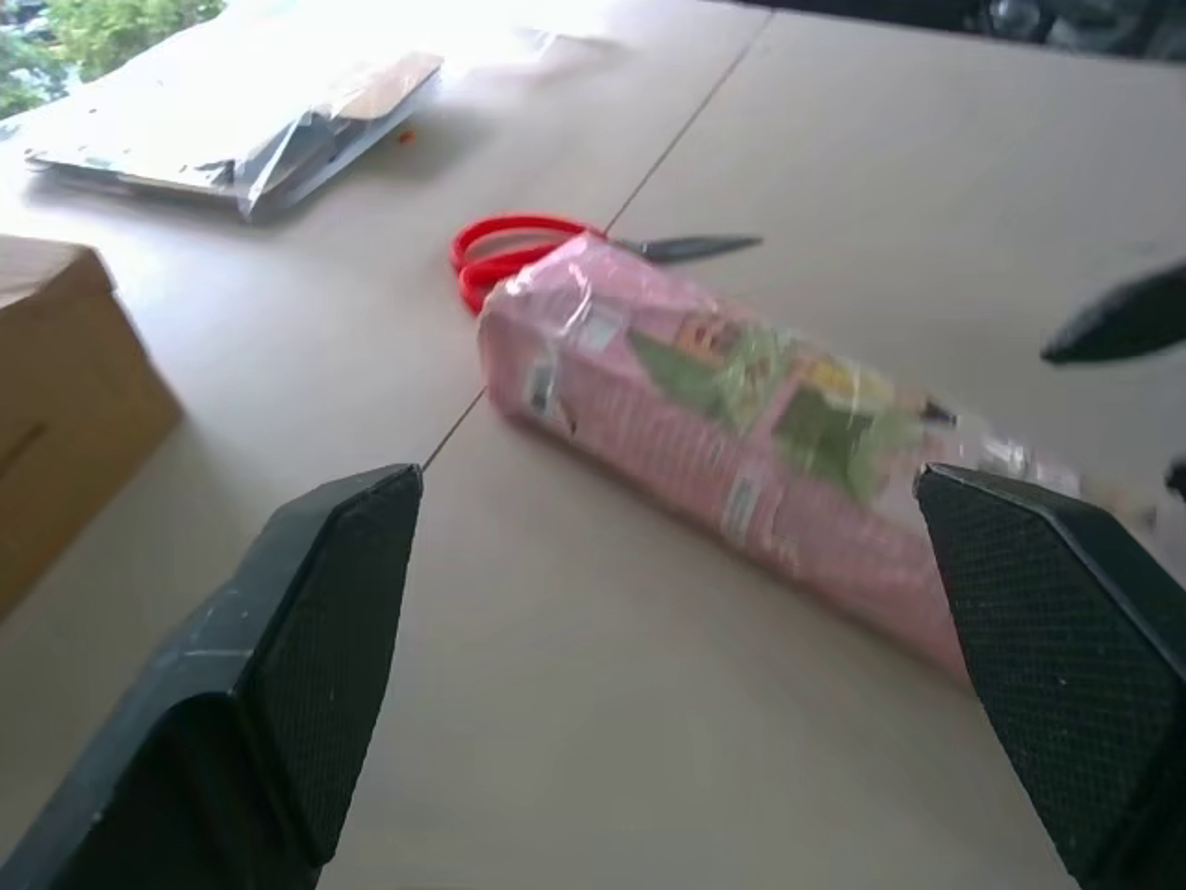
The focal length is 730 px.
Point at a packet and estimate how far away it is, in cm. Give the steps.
Position in the image: (742, 445)
Edges: (767, 565), (859, 363)
Size in the image = √((859 − 767)² + (565 − 363)²) = 222 px
Physical size ≈ 7.4 cm
Distance from the camera = focal length × physical size ÷ size in the image = 730 × 7.4 ÷ 222 = 24.3 cm
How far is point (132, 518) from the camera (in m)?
0.279
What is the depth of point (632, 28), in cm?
59.3
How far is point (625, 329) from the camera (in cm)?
25.5
